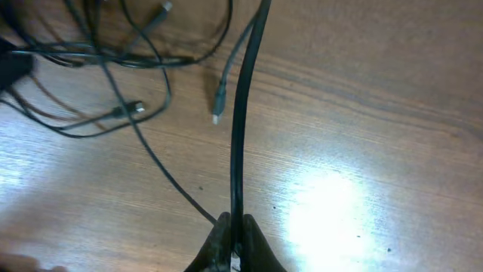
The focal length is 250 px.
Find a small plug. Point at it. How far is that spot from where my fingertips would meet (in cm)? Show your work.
Where the fingertips would meet: pixel (238, 225), depth ≈ 9.5 cm
Small plug: pixel (220, 97), depth ≈ 25.4 cm
Forward = object depth − fingertip depth = 25.4 − 9.5 = 15.9 cm
Right of the fingertips ≈ -1.9 cm
Down from the fingertips ≈ -7.4 cm
Distance = √(forward² + right² + down²) = √(15.9² + (-1.9)² + (-7.4)²) = 17.6 cm
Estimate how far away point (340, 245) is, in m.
0.319
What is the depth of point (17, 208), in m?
0.297
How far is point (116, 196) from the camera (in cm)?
29.2
